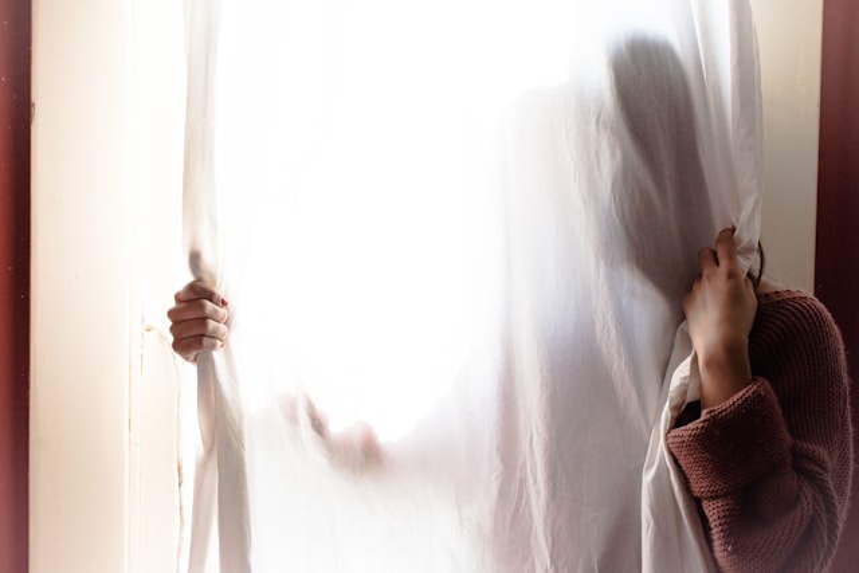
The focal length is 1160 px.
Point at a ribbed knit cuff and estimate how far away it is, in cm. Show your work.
Pixel: (732, 443)
Endpoints: (686, 477), (780, 408)
Size in the image = sqrt((780 - 686)^2 + (477 - 408)^2) = 117 px
True size: about 12.0 cm
Depth = focal length * true size / size in the image = 1160 * 12.0 / 117 = 119.0 cm
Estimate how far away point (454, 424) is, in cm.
128.1
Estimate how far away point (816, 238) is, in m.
1.456
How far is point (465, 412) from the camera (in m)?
1.283
